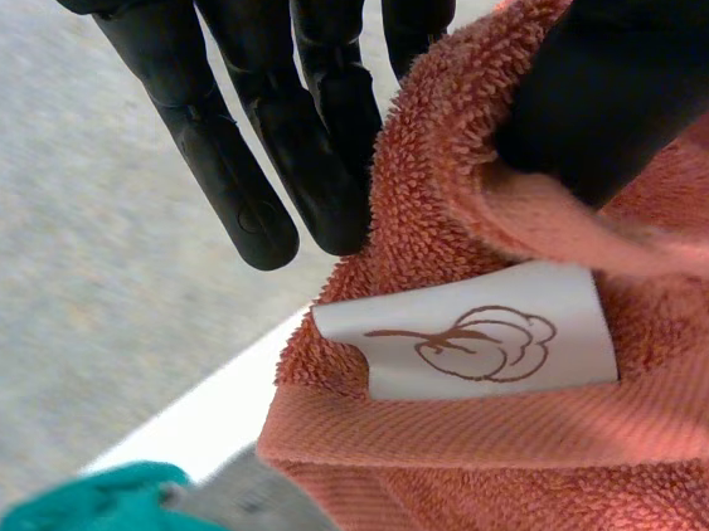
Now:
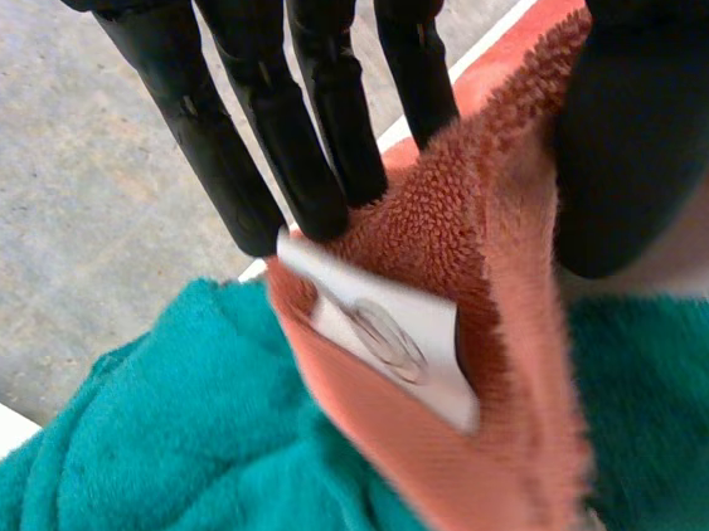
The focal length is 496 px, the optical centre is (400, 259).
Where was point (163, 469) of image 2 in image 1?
out of view
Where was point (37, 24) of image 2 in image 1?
[24, 166]
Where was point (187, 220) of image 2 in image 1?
[126, 353]
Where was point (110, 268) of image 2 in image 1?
[36, 393]
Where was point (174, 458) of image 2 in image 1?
out of view
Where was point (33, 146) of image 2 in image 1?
out of view
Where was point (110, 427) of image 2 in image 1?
out of view
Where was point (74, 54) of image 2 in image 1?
[53, 196]
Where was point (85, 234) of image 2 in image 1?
[19, 359]
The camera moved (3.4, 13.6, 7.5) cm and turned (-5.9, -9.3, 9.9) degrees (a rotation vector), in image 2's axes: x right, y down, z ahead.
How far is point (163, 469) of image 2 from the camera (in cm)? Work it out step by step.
Match in image 1: out of view, so can't triangulate
Estimated depth ≈ 20.7 cm
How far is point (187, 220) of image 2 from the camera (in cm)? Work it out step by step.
Match in image 1: (126, 353)
Lens distortion: small
Without the rotation = (126, 353) rotated by (5.9, 9.3, -9.9) degrees = (240, 332)
Shift in y = 332 - 220 = 112 px
Pixels from centre = 332 - 259 = 73 px
Depth = (focal length · move down - pixels from centre · move ahead) / shift = (496 · 13.6 - 73 · 7.5) / 112 = (6745.6 - 547.5) / 112 = 6198.1 / 112 = 55.3 cm
